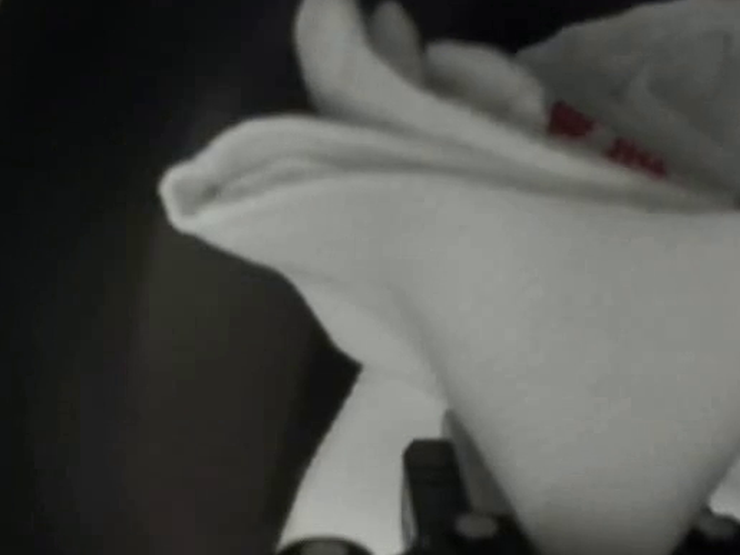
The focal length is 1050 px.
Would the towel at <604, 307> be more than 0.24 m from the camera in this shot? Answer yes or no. No.
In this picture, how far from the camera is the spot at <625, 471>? 0.137 m.
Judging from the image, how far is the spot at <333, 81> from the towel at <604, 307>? 0.053 m.
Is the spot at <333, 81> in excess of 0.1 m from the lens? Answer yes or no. Yes.
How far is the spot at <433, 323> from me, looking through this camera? 0.146 m.
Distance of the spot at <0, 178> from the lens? 0.181 m.
